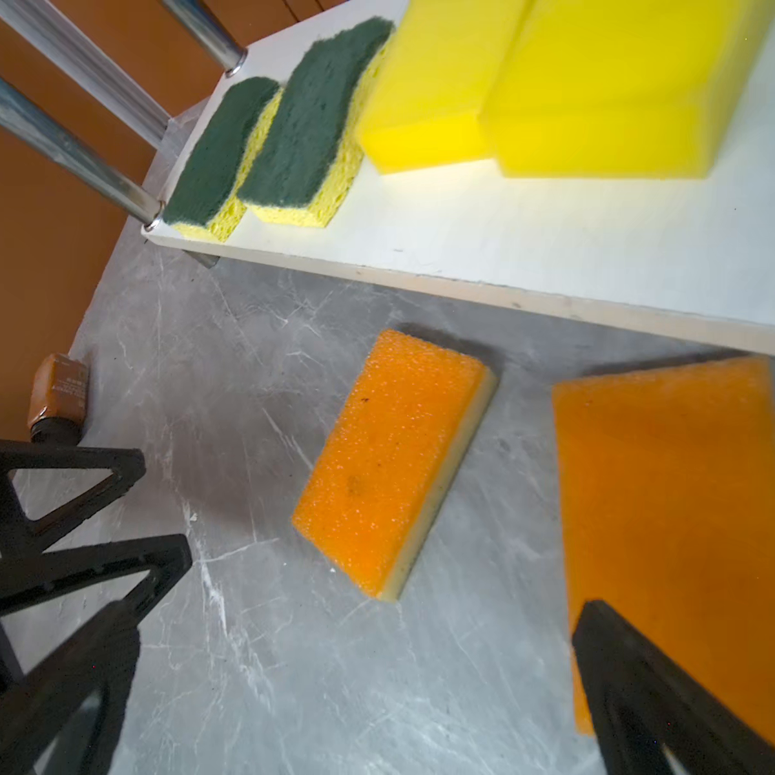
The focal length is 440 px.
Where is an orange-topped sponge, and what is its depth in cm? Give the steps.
Location: (421, 394)
Edges: (339, 567), (441, 347)
Size in pixels = √((441 − 339)² + (567 − 347)²) = 242 px
Physical size ≈ 11.4 cm
Depth = focal length × physical size / size in pixels = 440 × 11.4 / 242 = 20.7 cm
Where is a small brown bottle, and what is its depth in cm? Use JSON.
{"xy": [59, 389], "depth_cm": 48.4}
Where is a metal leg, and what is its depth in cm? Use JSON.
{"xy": [29, 122], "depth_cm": 31.8}
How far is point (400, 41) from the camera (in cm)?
21.3
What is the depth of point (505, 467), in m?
0.20
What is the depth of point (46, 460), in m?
0.22
